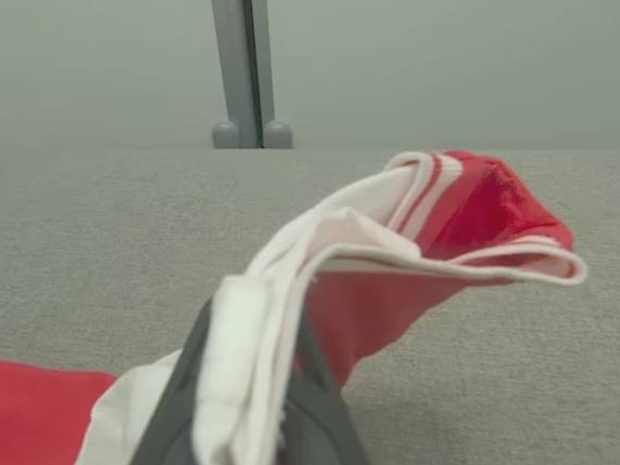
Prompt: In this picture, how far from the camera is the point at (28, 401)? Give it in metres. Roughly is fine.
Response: I'd estimate 0.20 m.

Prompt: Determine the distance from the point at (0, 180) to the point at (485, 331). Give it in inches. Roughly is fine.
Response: 14 in or so.

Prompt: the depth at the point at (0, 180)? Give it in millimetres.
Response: Around 387 mm.

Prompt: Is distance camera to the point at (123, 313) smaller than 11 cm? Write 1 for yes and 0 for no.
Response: 0

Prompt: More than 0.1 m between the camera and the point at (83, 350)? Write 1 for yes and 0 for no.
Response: 1

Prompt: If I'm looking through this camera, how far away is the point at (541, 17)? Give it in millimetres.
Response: The depth is 636 mm.

